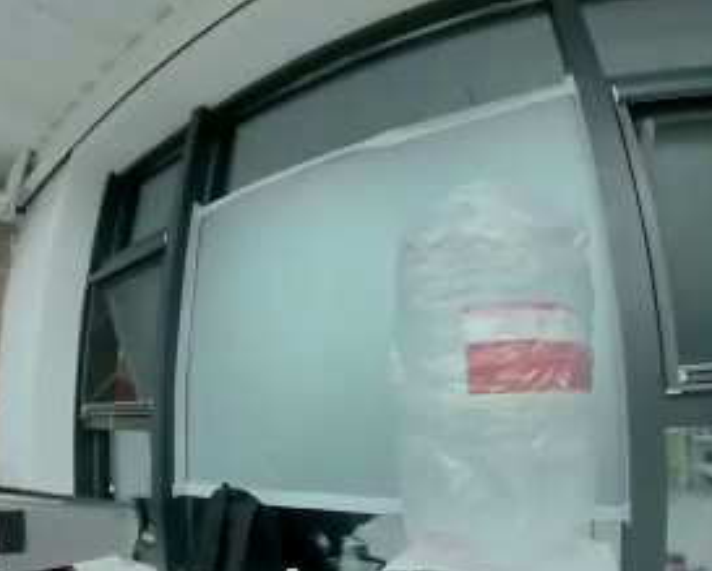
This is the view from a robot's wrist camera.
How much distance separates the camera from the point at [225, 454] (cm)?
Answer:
137.5 cm
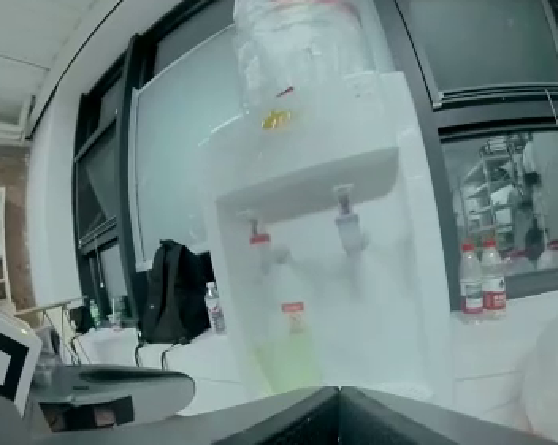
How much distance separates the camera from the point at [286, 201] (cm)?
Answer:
31.2 cm
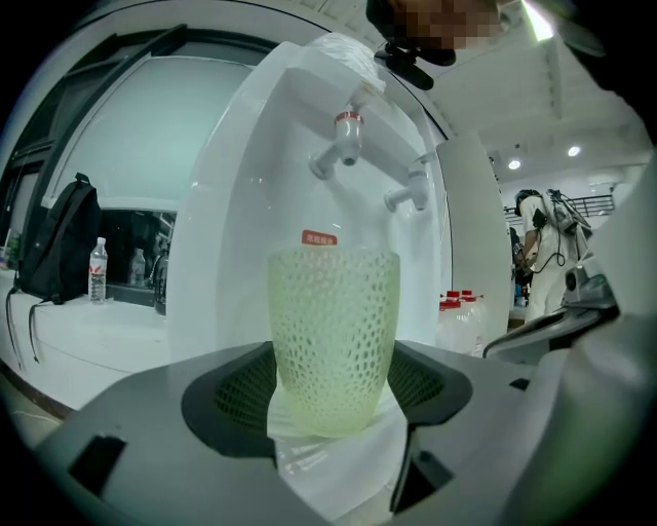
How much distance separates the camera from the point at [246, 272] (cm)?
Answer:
9.6 cm
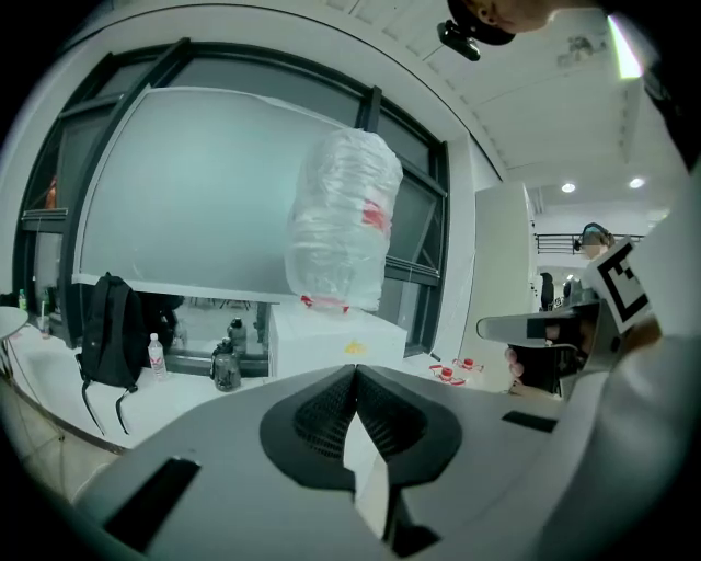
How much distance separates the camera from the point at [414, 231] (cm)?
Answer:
135.4 cm
